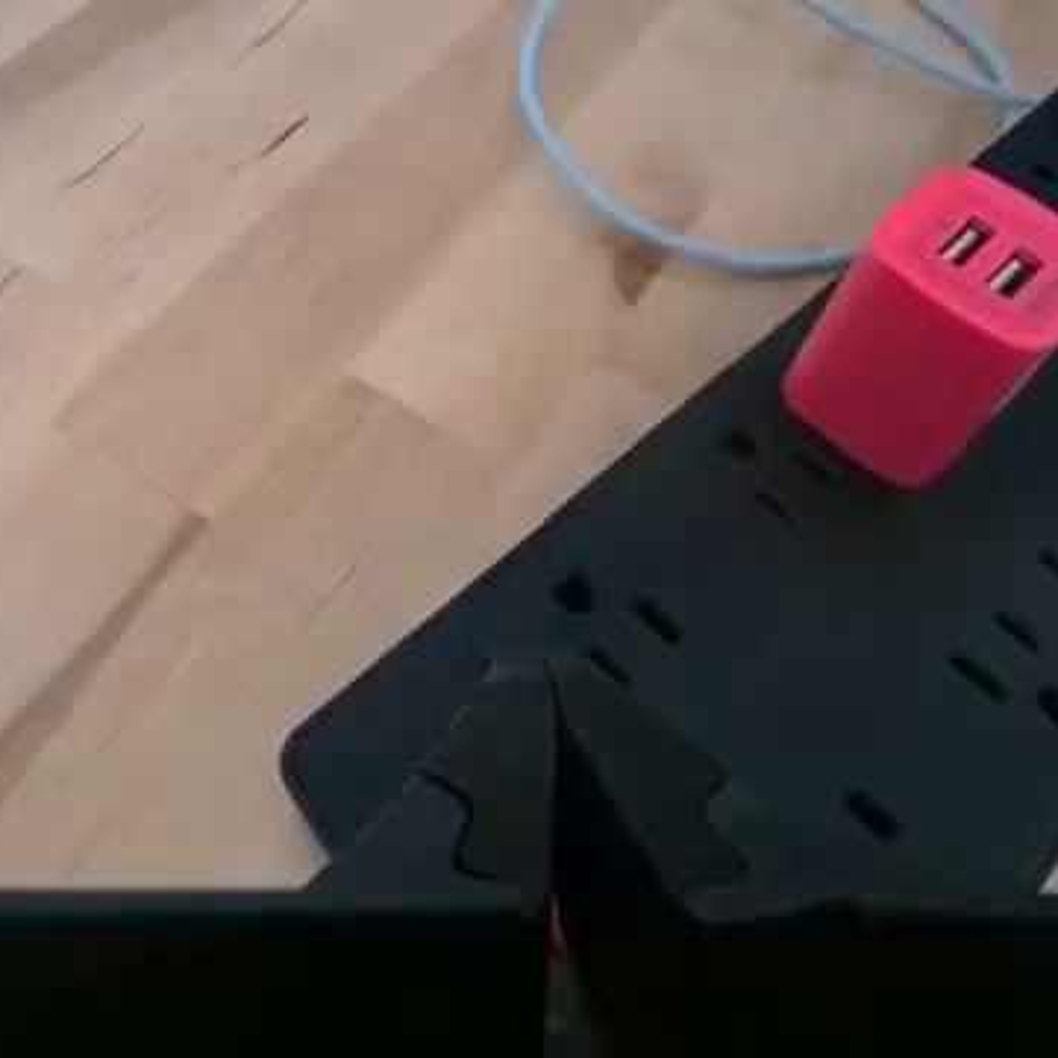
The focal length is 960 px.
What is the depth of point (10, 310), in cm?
21.1
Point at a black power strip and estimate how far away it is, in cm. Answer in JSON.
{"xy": [915, 650], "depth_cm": 17.4}
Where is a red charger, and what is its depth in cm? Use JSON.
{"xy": [974, 280], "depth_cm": 16.6}
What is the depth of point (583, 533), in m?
0.182
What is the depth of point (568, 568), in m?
0.178
